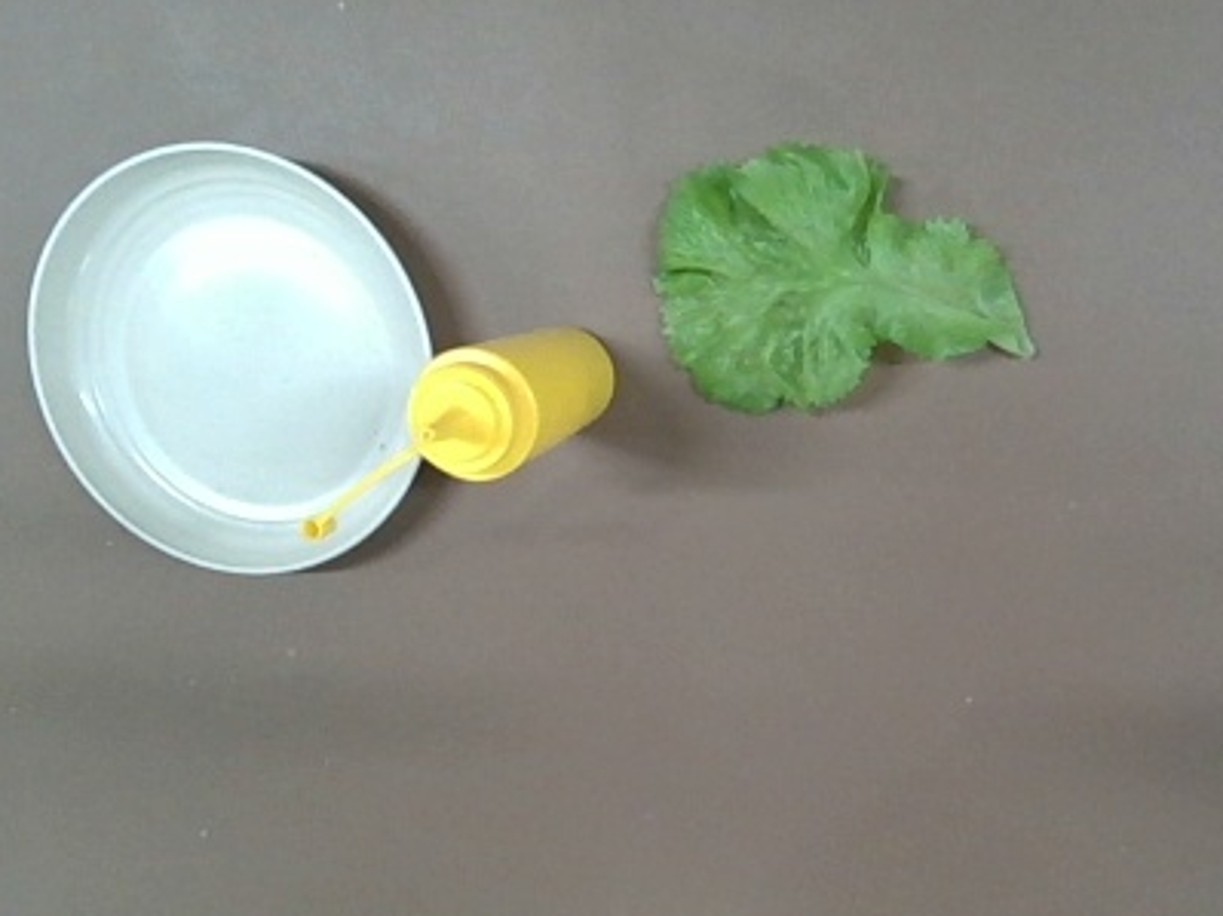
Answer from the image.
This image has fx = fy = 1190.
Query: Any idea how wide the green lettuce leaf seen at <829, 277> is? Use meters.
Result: ~0.144m
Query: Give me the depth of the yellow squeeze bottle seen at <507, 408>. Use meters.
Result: ~0.412m
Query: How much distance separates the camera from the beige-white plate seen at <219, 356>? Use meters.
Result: ~0.566m
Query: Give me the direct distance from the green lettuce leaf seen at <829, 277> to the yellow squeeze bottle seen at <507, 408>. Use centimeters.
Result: ~17.4cm
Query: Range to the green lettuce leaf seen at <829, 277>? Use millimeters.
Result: ~517mm
